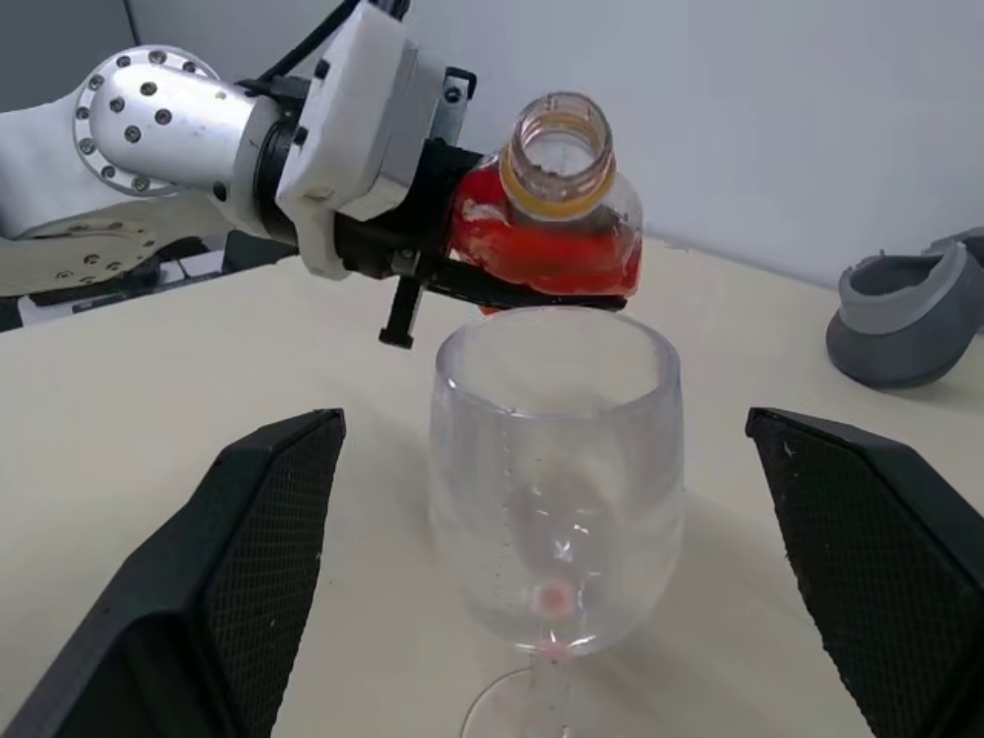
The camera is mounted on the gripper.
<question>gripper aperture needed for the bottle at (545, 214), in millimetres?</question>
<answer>around 59 millimetres</answer>
